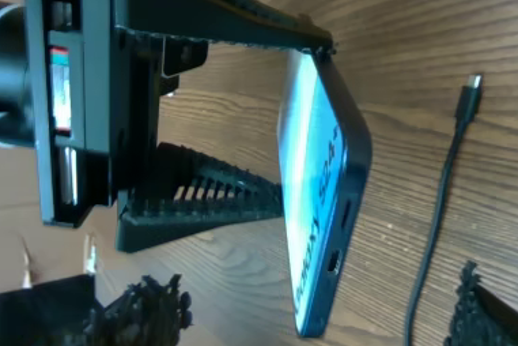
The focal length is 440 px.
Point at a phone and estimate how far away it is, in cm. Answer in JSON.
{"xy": [336, 192], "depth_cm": 11.3}
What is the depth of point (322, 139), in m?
0.137
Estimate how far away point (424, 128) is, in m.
0.289
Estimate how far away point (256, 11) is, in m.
0.180
